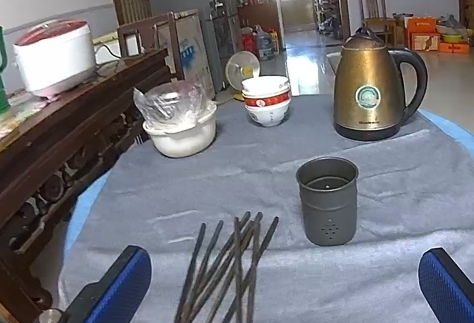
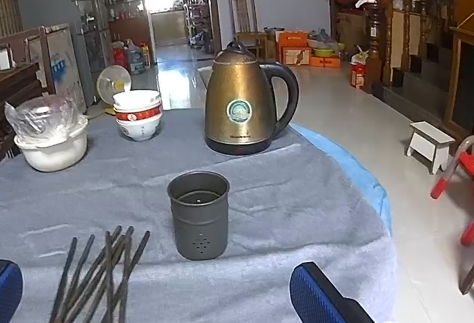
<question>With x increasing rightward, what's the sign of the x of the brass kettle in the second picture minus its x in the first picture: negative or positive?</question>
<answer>negative</answer>
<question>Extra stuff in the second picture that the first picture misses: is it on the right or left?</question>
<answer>right</answer>
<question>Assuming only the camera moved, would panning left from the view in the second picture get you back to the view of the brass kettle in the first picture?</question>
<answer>yes</answer>
